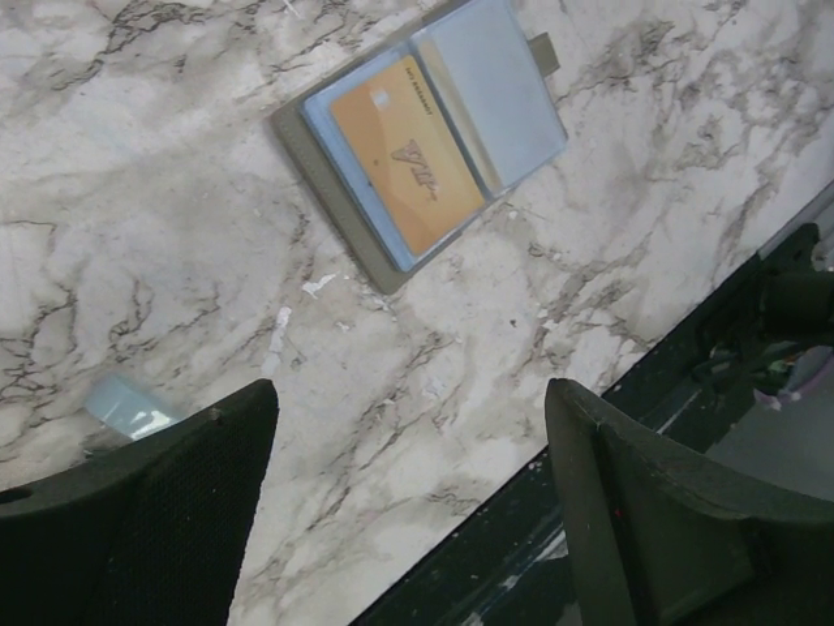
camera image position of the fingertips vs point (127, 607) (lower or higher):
higher
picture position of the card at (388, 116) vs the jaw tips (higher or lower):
higher
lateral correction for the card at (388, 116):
left
